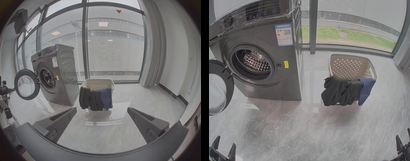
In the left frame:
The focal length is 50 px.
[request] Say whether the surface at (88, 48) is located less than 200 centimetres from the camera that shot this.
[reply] Yes
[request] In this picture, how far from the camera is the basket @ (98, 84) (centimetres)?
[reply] Roughly 81.6 centimetres
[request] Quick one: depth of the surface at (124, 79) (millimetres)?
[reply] Roughly 1432 millimetres
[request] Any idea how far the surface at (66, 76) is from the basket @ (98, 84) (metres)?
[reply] Roughly 0.466 metres
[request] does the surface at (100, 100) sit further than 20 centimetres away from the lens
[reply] Yes
